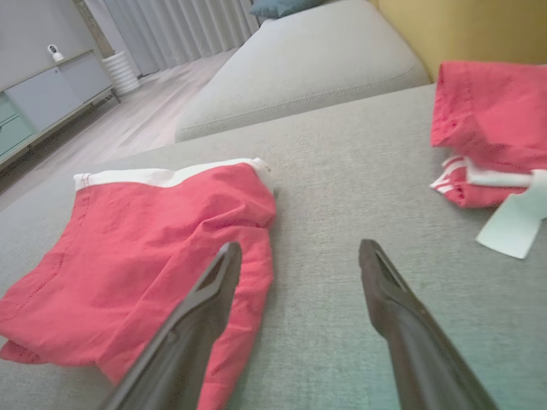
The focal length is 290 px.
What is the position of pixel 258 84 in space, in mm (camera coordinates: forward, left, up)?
(653, 32, 259)

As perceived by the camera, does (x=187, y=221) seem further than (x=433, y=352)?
Yes

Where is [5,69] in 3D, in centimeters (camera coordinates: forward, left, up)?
(237.5, 205.7, 104.1)

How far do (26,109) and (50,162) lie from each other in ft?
1.388

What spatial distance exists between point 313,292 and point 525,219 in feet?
0.427

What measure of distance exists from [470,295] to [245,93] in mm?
599

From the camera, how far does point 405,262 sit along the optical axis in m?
0.165

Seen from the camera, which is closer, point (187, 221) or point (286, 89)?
point (187, 221)

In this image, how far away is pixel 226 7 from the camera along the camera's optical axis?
3.386 metres

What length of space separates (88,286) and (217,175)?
0.356 feet

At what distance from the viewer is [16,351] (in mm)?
167

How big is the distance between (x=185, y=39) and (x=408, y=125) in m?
4.021

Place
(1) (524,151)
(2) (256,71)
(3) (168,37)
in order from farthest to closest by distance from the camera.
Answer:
(3) (168,37) → (2) (256,71) → (1) (524,151)

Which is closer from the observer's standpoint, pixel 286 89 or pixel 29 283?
pixel 29 283

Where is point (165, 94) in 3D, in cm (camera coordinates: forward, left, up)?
(270.9, 94.7, 96.7)

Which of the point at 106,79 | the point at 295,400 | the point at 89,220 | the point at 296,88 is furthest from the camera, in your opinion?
the point at 106,79

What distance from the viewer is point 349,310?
0.511 feet

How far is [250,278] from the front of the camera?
171 mm

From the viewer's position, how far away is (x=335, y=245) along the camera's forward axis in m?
0.190

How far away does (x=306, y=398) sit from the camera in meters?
0.134

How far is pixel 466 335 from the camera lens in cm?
12.8

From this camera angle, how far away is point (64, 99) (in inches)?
98.02

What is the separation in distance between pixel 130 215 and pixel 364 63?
54.0 centimetres
